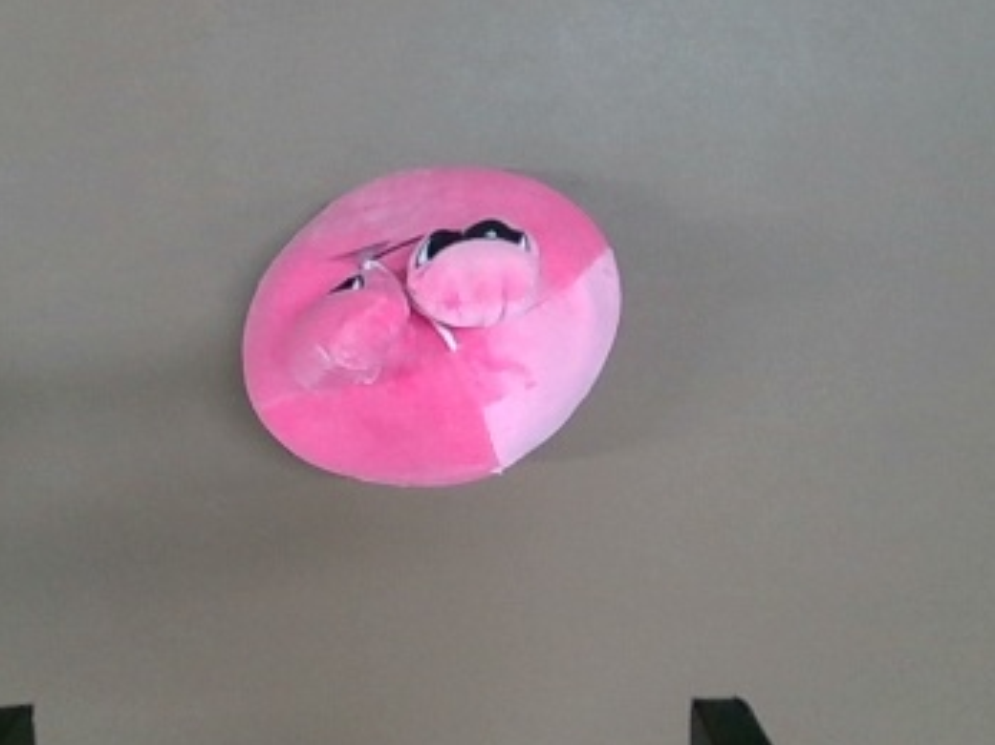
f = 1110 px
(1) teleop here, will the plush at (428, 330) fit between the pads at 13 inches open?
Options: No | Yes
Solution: Yes
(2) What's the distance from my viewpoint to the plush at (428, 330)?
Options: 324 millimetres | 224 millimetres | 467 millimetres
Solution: 467 millimetres
